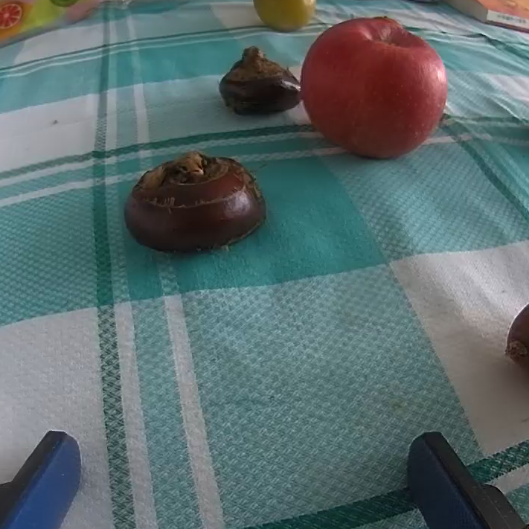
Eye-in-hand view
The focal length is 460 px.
Query: Toward which side of the frame must the red apple be moved to get to the dark fruit at (193, 203)? Say left or right.
Result: left
Query: Picture-wise, does getting the red apple to the dark fruit at (193, 203) require moving it down or up?
Result: down
